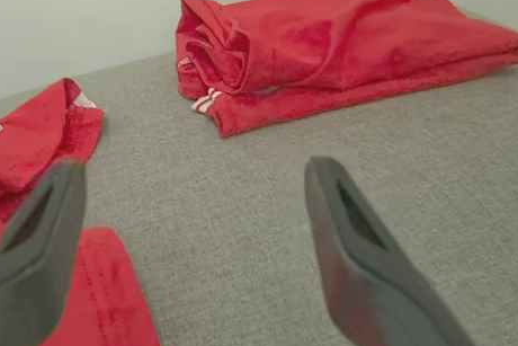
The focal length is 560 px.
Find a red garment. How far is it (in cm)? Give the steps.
Position in the image: (316, 49)
Edge pixels: (177, 71), (512, 30)
Size in the image = √((512 - 177)² + (71 - 30)²) = 337 px
Real size ≈ 21.5 cm
Distance = focal length × real size / size in the image = 560 × 21.5 / 337 = 35.7 cm
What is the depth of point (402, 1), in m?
0.409
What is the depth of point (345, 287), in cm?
8.9
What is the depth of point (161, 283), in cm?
24.0
